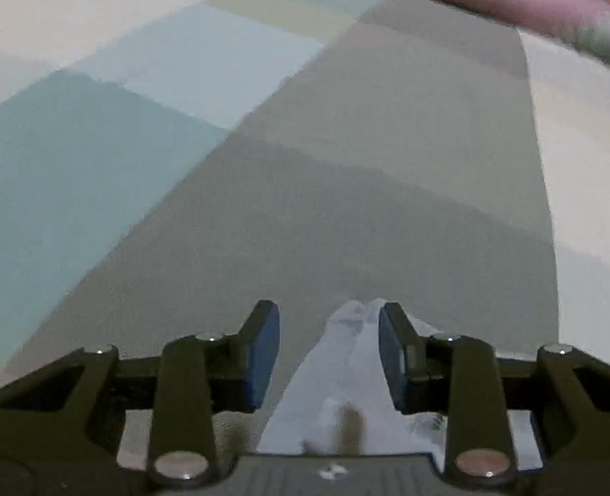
[request] In this picture, how far from the camera is the spot at (422,61) in m?
[reply] 0.552
[request] distance camera the spot at (227,43)
In m, please.
[reply] 0.484
[request] Of the two, the spot at (101,305) and the spot at (233,391), which one is farther back?
[reply] spot at (101,305)
[request] Please report how much more distance separates the camera from the spot at (489,172) than from the spot at (84,266). In m, please.
[reply] 0.140
